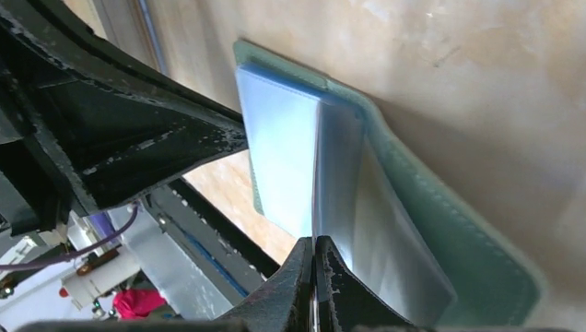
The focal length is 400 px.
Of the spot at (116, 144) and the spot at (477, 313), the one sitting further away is the spot at (116, 144).
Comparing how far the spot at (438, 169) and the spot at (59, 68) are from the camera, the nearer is the spot at (438, 169).
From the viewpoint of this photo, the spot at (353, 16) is 126 millimetres away.
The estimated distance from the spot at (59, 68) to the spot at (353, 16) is 106 millimetres.
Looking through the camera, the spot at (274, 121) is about 173 millimetres away.
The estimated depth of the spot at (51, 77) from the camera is 152 millimetres.
